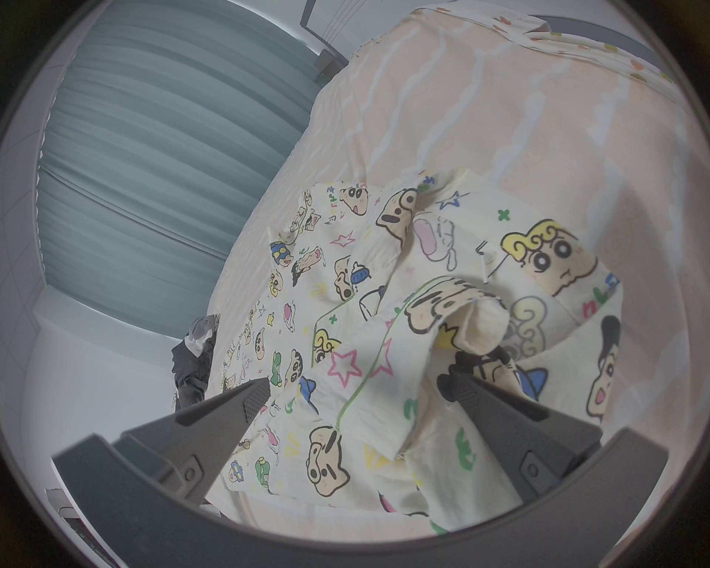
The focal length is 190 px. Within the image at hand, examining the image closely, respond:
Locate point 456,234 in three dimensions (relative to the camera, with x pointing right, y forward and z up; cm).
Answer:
(6.6, 11.2, 3.2)

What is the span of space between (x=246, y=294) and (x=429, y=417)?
19.98 inches

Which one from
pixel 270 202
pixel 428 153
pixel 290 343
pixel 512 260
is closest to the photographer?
pixel 512 260

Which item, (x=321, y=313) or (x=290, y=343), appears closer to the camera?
(x=321, y=313)

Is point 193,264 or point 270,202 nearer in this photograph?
point 270,202

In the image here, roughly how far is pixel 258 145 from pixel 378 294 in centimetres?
151.3

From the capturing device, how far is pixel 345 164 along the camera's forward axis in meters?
0.274

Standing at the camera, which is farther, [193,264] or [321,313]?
[193,264]

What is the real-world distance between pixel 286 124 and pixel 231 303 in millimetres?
1250

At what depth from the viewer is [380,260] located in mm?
148

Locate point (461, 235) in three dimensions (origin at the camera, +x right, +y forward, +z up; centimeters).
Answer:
(6.8, 11.0, 3.1)

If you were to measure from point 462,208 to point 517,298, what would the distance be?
0.216 ft

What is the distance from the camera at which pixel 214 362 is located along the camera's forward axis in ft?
1.954

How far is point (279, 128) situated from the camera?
3.426ft

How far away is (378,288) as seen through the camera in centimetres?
14.7

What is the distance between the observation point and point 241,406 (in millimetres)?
64

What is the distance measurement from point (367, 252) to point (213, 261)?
190.0 cm

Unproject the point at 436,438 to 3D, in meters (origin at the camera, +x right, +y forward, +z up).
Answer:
(0.041, 0.076, -0.078)

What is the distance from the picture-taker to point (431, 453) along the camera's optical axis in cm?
7.3

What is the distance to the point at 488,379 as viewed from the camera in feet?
0.234

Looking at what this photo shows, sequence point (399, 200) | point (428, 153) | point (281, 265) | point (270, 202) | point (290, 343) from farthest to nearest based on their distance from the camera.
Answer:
1. point (270, 202)
2. point (281, 265)
3. point (290, 343)
4. point (428, 153)
5. point (399, 200)

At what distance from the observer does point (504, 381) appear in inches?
2.51

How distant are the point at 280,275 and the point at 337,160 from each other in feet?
0.742
